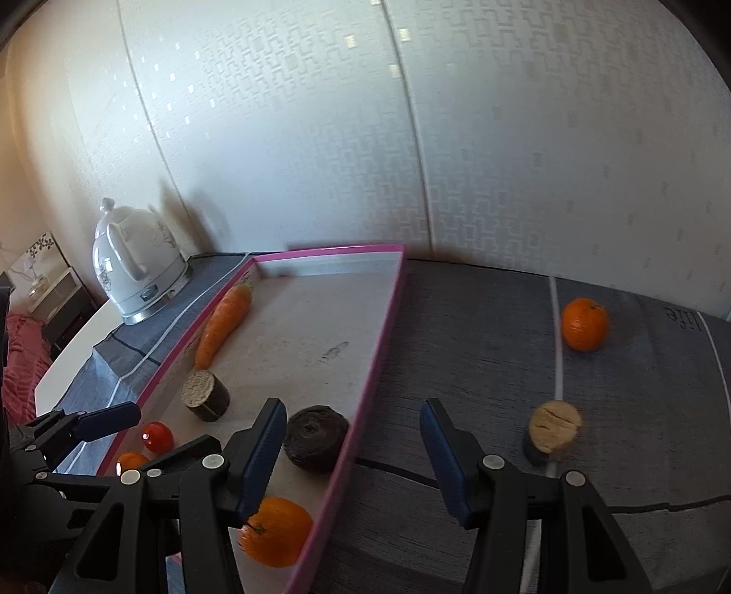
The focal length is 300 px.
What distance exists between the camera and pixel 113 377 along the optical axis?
0.251m

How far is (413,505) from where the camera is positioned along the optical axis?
0.126 m

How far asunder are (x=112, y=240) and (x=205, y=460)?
0.363 m

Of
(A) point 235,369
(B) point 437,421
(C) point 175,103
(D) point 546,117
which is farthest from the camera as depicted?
(C) point 175,103

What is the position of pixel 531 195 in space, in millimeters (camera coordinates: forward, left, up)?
(212, -140, 89)

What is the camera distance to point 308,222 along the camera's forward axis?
0.337 m

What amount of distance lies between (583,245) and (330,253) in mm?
251

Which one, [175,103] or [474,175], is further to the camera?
[175,103]

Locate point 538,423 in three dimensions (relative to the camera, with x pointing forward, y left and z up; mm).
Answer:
(126, -93, -64)

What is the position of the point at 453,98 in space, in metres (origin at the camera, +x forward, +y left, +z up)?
(0.190, -0.071, 0.160)

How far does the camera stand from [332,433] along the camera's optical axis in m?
0.149

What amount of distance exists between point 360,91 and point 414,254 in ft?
0.565

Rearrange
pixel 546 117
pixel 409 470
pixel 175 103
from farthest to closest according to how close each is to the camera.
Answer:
pixel 175 103, pixel 546 117, pixel 409 470

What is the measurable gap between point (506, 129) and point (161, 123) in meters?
0.450

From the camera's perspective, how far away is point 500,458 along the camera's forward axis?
71 millimetres

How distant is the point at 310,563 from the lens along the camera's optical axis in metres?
0.095

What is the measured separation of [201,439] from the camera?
0.120 m

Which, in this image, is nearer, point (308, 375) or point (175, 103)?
point (308, 375)

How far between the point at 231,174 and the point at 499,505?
404mm

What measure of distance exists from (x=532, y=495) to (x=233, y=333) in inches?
11.06

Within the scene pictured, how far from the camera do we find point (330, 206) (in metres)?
0.310

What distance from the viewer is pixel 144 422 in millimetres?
184
